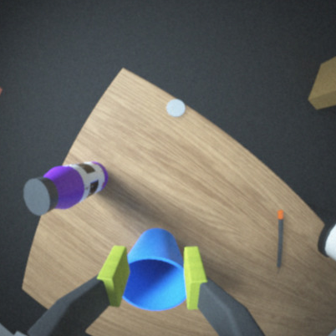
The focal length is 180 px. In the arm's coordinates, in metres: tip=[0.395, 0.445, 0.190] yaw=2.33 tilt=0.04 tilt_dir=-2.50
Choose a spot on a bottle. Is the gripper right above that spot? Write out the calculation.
Bottle: at (64, 186)
Where the gripper would land: (161, 206)
Gap right in the picture ≈ -0.080 m
Gap up in the picture ≈ 0.047 m
Picture right, in the arm's axes = (cos(yaw), sin(yaw)) = (cos(2.33), sin(2.33)) = (-0.688, 0.725)
Picture up, in the arm's axes = (-sin(yaw), cos(yaw)) = (-0.725, -0.688)
Move = gap right · picture right + gap up · picture up = -0.080 · (-0.688, 0.725) + 0.047 · (-0.725, -0.688) = (0.021, -0.090) m
Goal = tip + move = (0.395, 0.445) + (0.021, -0.090) = (0.416, 0.355) m
Length of the move = √(0.021² + (-0.090)²) = 0.092 m
Lined up (within 0.02 m)? 0.092 ≥ 0.02, so no
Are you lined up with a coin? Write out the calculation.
Coin: at (175, 108)
Where the gripper would land: (161, 206)
Gap right in the picture ≈ 0.019 m
Gap up in the picture ≈ 0.133 m
Picture right, in the arm's axes = (cos(yaw), sin(yaw)) = (cos(2.33), sin(2.33)) = (-0.688, 0.725)
Picture up, in the arm's axes = (-sin(yaw), cos(yaw)) = (-0.725, -0.688)
Move = gap right · picture right + gap up · picture up = 0.019 · (-0.688, 0.725) + 0.133 · (-0.725, -0.688) = (-0.109, -0.078) m
Goal = tip + move = (0.395, 0.445) + (-0.109, -0.078) = (0.286, 0.367) m
Length of the move = √((-0.109)² + (-0.078)²) = 0.134 m
Lined up (within 0.02 m)? 0.134 ≥ 0.02, so no
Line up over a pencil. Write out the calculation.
Pencil: at (280, 238)
Where the gripper would land: (161, 206)
Gap right in the picture ≈ 0.193 m
Gap up in the picture ≈ -0.061 m
Picture right, in the arm's axes = (cos(yaw), sin(yaw)) = (cos(2.33), sin(2.33)) = (-0.688, 0.725)
Picture up, in the arm's axes = (-sin(yaw), cos(yaw)) = (-0.725, -0.688)
Move = gap right · picture right + gap up · picture up = 0.193 · (-0.688, 0.725) + (-0.061) · (-0.725, -0.688) = (-0.089, 0.182) m
Goal = tip + move = (0.395, 0.445) + (-0.089, 0.182) = (0.306, 0.627) m
Length of the move = √((-0.089)² + 0.182²) = 0.203 m
Lined up before the move (within 0.02 m)? 0.203 ≥ 0.02, so no
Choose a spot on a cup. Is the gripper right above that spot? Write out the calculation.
Cup: at (155, 275)
Where the gripper would land: (161, 206)
Gap right in the picture ≈ -0.010 m
Gap up in the picture ≈ -0.090 m
Picture right, in the arm's axes = (cos(yaw), sin(yaw)) = (cos(2.33), sin(2.33)) = (-0.688, 0.725)
Picture up, in the arm's axes = (-sin(yaw), cos(yaw)) = (-0.725, -0.688)
Move = gap right · picture right + gap up · picture up = -0.010 · (-0.688, 0.725) + (-0.090) · (-0.725, -0.688) = (0.072, 0.055) m
Goal = tip + move = (0.395, 0.445) + (0.072, 0.055) = (0.467, 0.500) m
Length of the move = √(0.072² + 0.055²) = 0.091 m
Lined up (within 0.02 m)? 0.091 ≥ 0.02, so no
